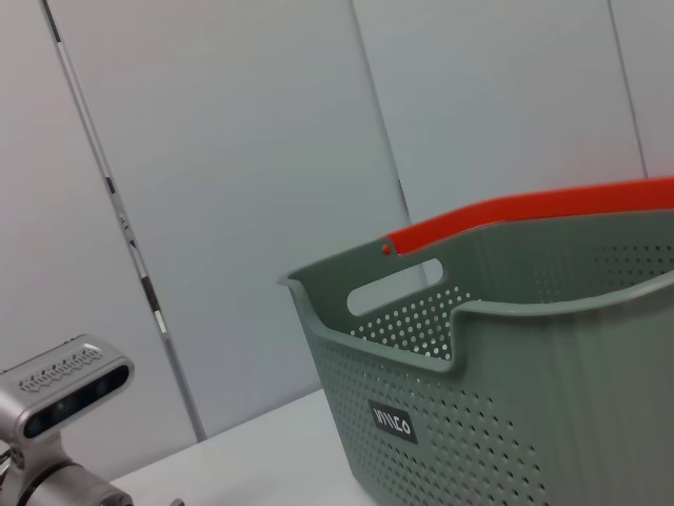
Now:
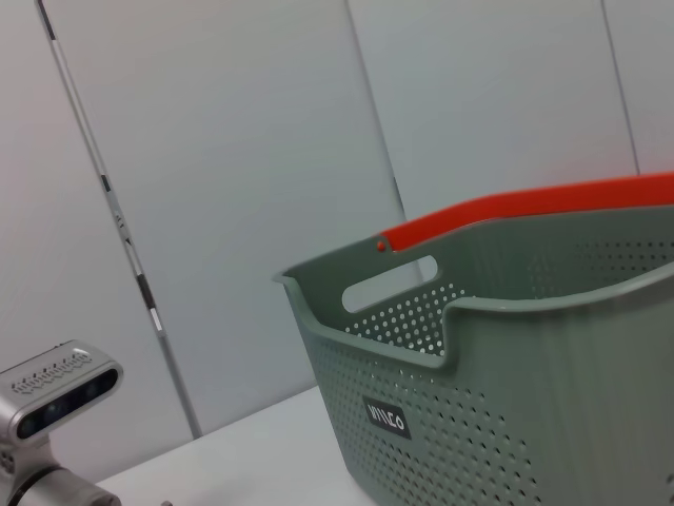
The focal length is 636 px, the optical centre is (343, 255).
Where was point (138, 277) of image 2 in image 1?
[143, 280]
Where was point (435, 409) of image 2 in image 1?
[442, 413]
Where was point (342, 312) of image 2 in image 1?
[348, 315]
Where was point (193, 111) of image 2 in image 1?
[198, 113]
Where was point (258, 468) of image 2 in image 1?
[263, 472]
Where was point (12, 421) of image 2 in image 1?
[18, 419]
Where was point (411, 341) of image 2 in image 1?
[416, 344]
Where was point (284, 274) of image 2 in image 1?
[289, 277]
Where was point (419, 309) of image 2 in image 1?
[425, 312]
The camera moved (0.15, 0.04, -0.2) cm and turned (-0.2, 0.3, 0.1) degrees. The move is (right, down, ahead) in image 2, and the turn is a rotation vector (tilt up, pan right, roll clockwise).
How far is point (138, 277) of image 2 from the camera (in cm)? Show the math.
Match in image 1: (143, 280)
Lens distortion: small
Corrected for the turn = (143, 280) rotated by (0.2, -0.3, -0.1) degrees = (139, 278)
Shift in x = 139 − 138 = 1 px, too small to triangulate
Depth by eye ≈ 75.8 cm
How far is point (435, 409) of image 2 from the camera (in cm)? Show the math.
Match in image 1: (442, 413)
Lens distortion: small
Corrected for the turn = (442, 413) rotated by (0.2, -0.3, -0.1) degrees = (439, 410)
Shift in x = 439 − 435 = 4 px, too small to triangulate
Depth by eye ≈ 36.6 cm
